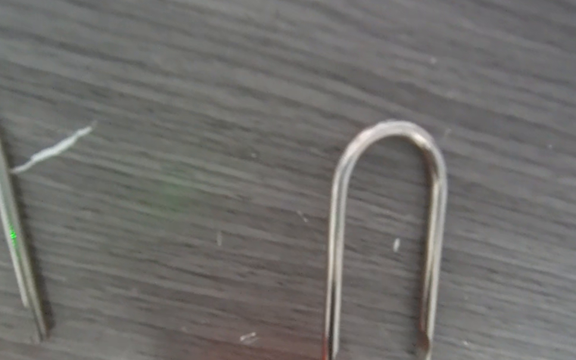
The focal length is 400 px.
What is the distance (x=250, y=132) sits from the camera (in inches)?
3.66

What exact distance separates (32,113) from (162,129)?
0.028 metres

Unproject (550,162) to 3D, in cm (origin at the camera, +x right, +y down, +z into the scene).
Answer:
(6.4, -0.3, 10.1)

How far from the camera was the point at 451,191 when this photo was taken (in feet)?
0.325

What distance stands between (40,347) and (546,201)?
0.424 feet

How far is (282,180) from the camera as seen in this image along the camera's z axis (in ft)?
0.311

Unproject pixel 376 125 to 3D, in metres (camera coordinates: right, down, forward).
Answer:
(0.020, -0.011, 0.095)

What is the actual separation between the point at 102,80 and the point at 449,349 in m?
0.105

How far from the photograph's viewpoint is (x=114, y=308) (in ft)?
0.307

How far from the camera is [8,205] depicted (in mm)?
89

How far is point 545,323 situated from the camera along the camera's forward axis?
105 mm

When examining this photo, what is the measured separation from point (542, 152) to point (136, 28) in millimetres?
97

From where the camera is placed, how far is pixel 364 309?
0.328 ft

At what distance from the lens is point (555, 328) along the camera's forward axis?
0.346 feet

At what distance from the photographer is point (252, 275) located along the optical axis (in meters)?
0.096

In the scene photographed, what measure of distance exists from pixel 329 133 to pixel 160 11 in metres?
0.044

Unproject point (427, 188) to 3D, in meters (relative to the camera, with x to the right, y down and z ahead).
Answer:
(0.033, 0.003, 0.098)

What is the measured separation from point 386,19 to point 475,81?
25 mm
